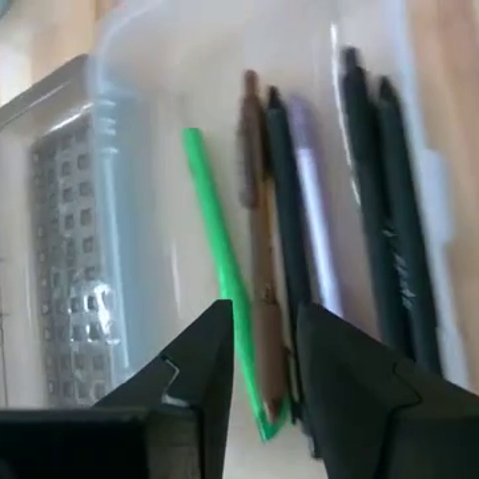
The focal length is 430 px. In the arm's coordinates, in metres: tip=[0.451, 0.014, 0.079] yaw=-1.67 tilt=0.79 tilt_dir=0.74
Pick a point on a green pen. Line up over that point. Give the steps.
Green pen: at (225, 272)
Spot straight below the gripper: (354, 314)
Offset right in the picture ≈ -0.052 m
Offset up in the picture ≈ 0.018 m
Picture right, in the arm's axes = (cos(yaw), sin(yaw)) = (cos(-1.67), sin(-1.67)) = (-0.099, -0.995)
Picture up, in the arm's axes = (-sin(yaw), cos(yaw)) = (0.995, -0.099)
Move = offset right * picture right + offset up * picture up = -0.052 * (-0.099, -0.995) + 0.018 * (0.995, -0.099) = (0.023, 0.050) m
Target = tip + move = (0.451, 0.014) + (0.023, 0.050) = (0.474, 0.064) m
Length of the move = sqrt(0.023^2 + 0.050^2) = 0.055 m
Already lined up (within 0.02 m)? 0.055 >= 0.02, so no
